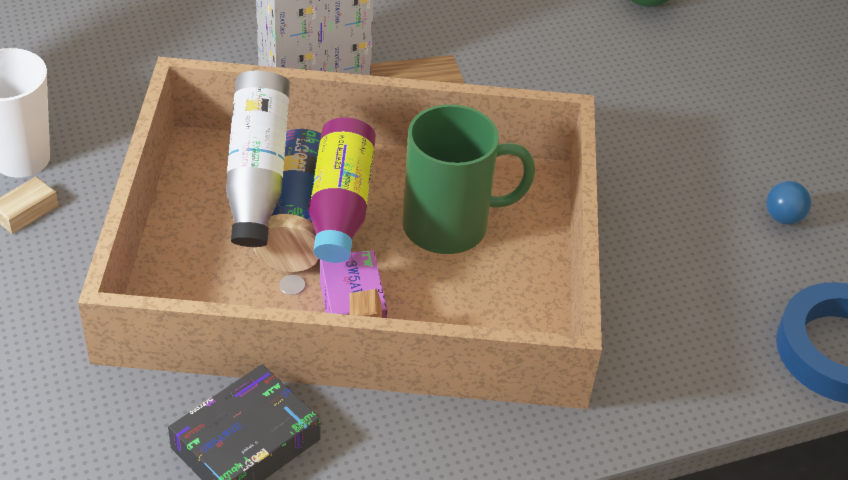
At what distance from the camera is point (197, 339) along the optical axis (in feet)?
3.431

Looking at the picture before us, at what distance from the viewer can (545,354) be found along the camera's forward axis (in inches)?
40.56

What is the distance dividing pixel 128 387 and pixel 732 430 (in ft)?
1.576

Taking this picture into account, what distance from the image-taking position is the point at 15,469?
1.006 m

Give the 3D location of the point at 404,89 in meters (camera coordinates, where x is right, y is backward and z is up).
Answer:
(-0.018, -1.224, 0.137)

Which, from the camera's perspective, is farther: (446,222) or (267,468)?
(446,222)

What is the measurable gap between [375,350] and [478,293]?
0.472 ft

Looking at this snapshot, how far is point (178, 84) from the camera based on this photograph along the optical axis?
123.7 centimetres

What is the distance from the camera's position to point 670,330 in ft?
3.735

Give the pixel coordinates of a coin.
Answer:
(292,285)

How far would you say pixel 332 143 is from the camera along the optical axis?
1122 millimetres

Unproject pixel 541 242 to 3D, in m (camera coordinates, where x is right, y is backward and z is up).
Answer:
(0.105, -1.197, -0.002)

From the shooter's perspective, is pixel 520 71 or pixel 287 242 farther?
pixel 520 71

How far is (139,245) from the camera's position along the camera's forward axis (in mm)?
1165

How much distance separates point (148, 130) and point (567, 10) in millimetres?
505

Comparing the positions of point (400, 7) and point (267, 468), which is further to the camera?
point (400, 7)

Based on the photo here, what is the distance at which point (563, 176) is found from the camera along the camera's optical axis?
1258 millimetres

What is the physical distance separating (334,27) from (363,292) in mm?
314
